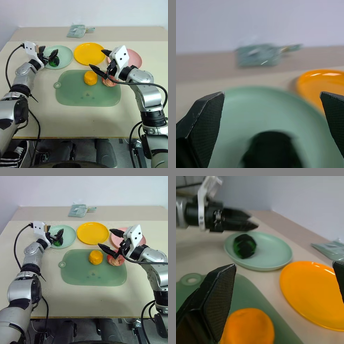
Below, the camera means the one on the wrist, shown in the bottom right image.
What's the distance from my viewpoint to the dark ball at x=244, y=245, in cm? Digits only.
37.7
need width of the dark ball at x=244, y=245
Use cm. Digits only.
6.2
